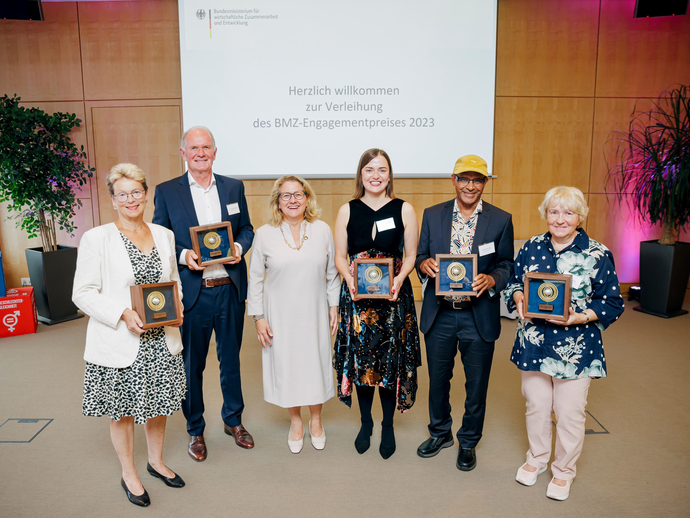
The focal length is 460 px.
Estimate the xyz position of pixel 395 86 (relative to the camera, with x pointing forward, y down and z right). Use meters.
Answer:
(5.18, -1.93, 0.57)

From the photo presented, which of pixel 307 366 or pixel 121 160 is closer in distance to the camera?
pixel 307 366

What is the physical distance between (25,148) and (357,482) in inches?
179

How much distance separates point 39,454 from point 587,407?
3406 millimetres

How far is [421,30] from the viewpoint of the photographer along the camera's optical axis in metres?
5.07

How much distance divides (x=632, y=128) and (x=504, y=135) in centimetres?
153

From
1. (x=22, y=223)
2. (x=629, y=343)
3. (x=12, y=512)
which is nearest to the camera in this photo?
(x=12, y=512)

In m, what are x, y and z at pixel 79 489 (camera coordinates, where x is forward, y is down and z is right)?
(2.29, 1.16, -1.33)

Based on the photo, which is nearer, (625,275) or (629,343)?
(629,343)

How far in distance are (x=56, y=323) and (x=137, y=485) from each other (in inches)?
137

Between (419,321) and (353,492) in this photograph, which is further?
(419,321)

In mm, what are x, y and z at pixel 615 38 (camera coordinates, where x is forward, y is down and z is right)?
(5334, -2526, 3109)

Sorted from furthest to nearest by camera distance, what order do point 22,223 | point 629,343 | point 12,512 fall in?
point 22,223 → point 629,343 → point 12,512

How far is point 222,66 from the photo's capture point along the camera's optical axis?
16.7ft

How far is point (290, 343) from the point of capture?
8.05 ft

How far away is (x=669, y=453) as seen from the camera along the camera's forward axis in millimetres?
2585

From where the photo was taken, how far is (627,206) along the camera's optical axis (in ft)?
18.5

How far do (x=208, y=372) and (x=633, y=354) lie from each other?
3639mm

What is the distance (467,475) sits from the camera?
2.41 m

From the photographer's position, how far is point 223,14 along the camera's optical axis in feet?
16.4

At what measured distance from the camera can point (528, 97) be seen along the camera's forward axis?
539 cm

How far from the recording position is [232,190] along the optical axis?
2.60 metres

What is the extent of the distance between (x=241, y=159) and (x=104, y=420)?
3.21 metres
